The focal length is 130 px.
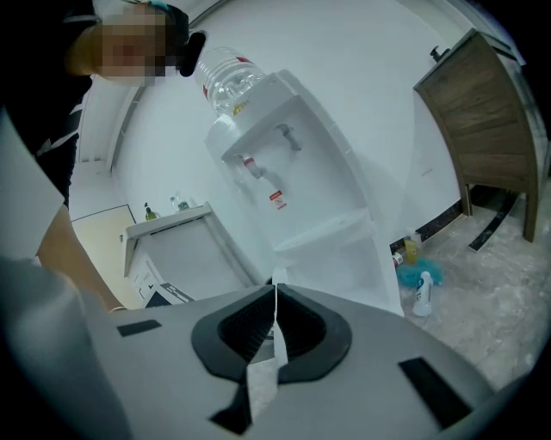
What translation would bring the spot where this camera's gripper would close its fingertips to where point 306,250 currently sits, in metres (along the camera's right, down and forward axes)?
(0.079, 0.022, 0.189)

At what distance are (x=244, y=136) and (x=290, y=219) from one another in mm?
240

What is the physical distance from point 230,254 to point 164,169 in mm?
863

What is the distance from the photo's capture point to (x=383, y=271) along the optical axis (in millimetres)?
298

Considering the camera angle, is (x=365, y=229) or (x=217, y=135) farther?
(x=217, y=135)

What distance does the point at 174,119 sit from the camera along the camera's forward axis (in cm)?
65.7

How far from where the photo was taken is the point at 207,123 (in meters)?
0.602

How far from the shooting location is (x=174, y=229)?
0.576 meters

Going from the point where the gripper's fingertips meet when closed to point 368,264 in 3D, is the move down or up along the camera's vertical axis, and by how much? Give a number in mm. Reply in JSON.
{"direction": "down", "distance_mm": 77}

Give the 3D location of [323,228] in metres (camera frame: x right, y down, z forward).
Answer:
(0.110, 0.022, 0.293)

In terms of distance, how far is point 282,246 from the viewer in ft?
1.080

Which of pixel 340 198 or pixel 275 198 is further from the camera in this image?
pixel 275 198

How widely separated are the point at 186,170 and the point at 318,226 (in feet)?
2.955

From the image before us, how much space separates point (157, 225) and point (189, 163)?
0.471m

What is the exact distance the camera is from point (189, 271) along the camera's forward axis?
55.4 cm

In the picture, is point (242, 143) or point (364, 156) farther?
point (364, 156)

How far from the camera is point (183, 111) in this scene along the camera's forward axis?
2.029 ft

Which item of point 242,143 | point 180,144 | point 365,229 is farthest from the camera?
point 180,144

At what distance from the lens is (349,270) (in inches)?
13.59

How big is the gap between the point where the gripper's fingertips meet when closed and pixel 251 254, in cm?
69.4

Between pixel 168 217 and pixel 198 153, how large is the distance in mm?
429

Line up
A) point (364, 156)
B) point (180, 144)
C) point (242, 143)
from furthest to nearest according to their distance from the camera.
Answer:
point (180, 144), point (364, 156), point (242, 143)

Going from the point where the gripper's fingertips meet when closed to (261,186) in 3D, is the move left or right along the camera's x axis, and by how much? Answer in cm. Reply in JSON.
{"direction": "left", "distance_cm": 3.2}

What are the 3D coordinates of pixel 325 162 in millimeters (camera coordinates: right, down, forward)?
(112, -126, 269)

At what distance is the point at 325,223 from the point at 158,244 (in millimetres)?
687

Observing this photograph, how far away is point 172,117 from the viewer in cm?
65.7

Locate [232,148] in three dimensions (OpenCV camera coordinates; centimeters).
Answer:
(-11.4, -18.2, 30.1)
